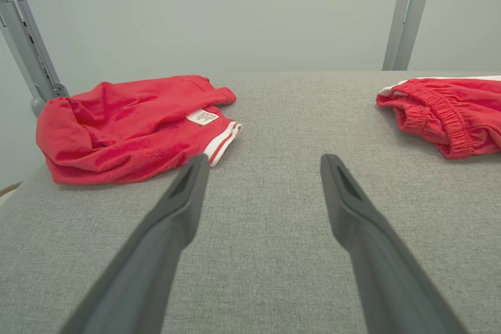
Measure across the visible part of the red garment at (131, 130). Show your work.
Actual size ≈ 19.4 cm
Edges: (37, 138), (235, 123)
Apparent size = √((235 - 37)² + (138 - 123)²) = 199 px
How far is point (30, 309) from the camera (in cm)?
18.8
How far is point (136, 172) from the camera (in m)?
0.268
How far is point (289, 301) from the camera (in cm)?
18.7
